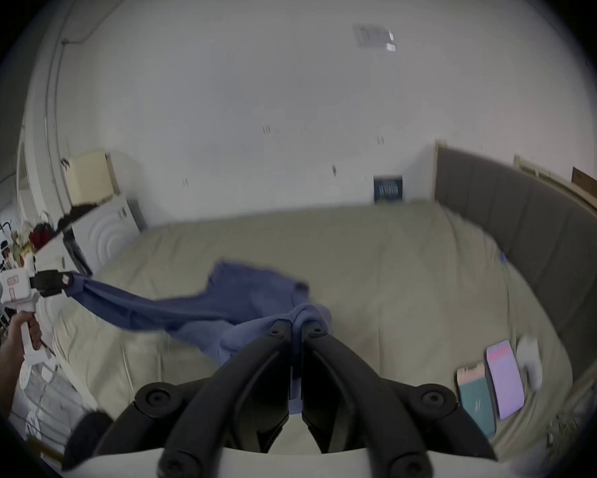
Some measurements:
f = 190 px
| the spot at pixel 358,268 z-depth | 53.4 cm |
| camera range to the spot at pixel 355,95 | 80.3 cm |
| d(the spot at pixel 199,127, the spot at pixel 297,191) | 74.5 cm |
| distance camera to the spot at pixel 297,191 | 111.0 cm |
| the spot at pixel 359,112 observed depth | 84.7 cm |
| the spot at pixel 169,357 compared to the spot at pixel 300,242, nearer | The spot at pixel 169,357 |
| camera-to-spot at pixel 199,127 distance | 96.1 cm |
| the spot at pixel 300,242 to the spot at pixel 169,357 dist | 56.3 cm |
